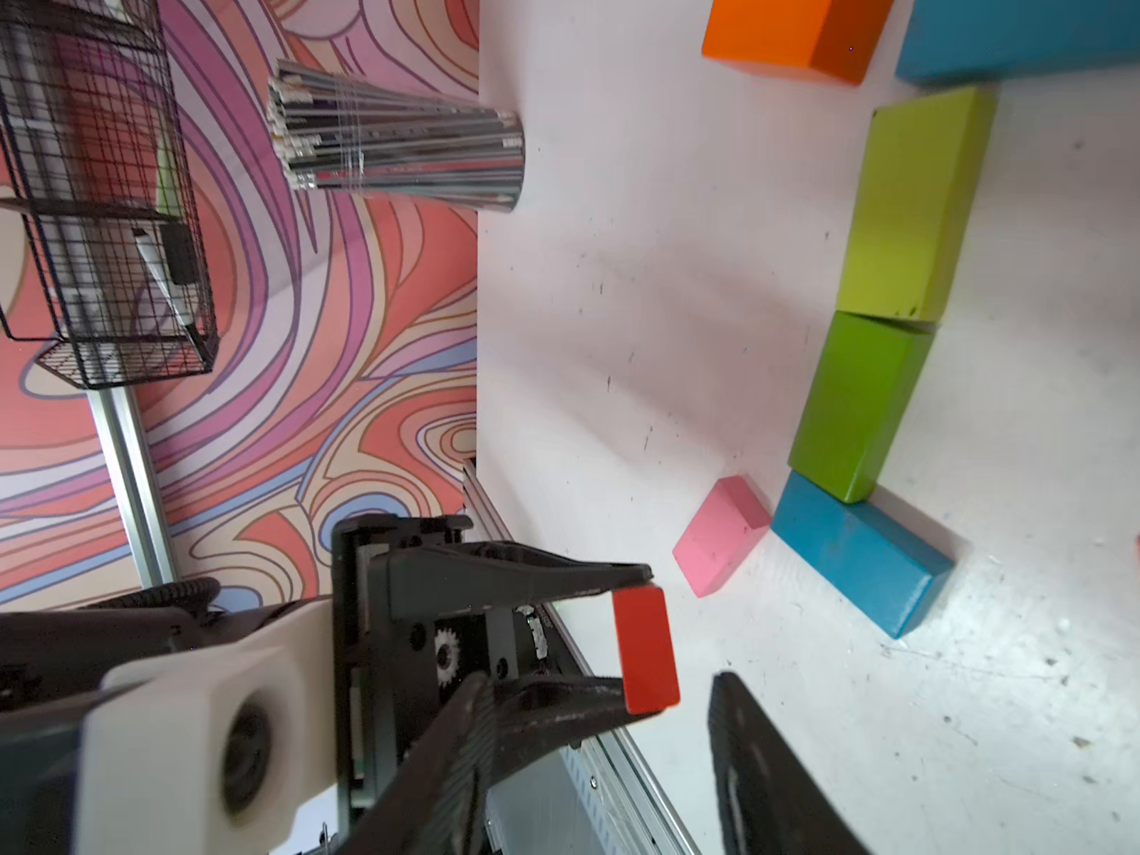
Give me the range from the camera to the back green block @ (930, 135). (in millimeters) 141 mm
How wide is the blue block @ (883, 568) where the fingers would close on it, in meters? 0.032 m
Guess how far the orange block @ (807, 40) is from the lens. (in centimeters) 15.6 cm
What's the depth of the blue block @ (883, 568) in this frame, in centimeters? 16.6 cm
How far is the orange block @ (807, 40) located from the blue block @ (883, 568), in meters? 0.167 m
